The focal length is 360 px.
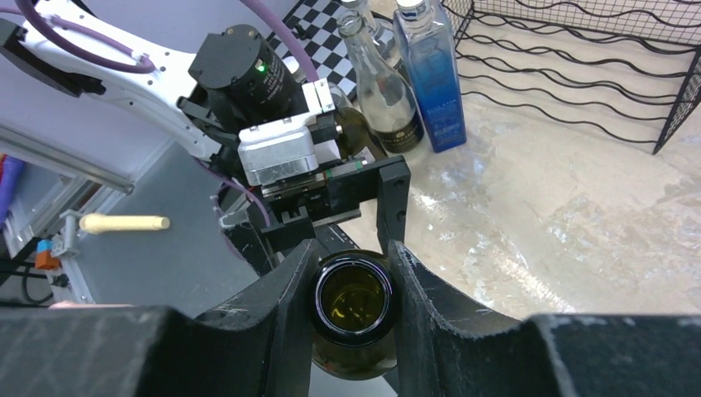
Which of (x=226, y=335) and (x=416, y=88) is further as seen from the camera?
(x=416, y=88)

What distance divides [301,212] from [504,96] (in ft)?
1.621

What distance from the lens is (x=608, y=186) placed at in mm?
530

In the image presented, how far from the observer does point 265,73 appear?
257 mm

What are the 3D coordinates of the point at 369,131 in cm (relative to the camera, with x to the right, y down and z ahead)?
(1.7, -9.8, 49.4)

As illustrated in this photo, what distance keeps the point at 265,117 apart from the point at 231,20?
66.0 cm

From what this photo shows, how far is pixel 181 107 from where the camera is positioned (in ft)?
1.112

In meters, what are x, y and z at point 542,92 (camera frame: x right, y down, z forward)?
(0.316, -0.190, 0.608)

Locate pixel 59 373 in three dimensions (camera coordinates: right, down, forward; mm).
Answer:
(-27, 16, 33)

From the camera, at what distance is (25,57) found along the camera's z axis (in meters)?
0.358

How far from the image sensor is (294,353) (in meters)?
0.091

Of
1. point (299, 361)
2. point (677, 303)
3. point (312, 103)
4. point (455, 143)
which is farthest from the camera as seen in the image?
point (455, 143)

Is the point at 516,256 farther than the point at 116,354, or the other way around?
the point at 516,256

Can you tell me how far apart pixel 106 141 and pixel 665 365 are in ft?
3.189

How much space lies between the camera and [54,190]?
1003mm

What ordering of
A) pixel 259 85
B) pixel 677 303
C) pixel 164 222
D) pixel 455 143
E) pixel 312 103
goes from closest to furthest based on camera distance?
pixel 312 103 → pixel 259 85 → pixel 677 303 → pixel 455 143 → pixel 164 222

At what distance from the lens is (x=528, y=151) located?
58.6 cm

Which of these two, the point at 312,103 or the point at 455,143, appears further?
the point at 455,143

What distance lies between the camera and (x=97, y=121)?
756 mm

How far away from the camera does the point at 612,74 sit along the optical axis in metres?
0.577

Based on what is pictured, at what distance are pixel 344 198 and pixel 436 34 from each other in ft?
0.758

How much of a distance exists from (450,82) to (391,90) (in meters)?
0.082
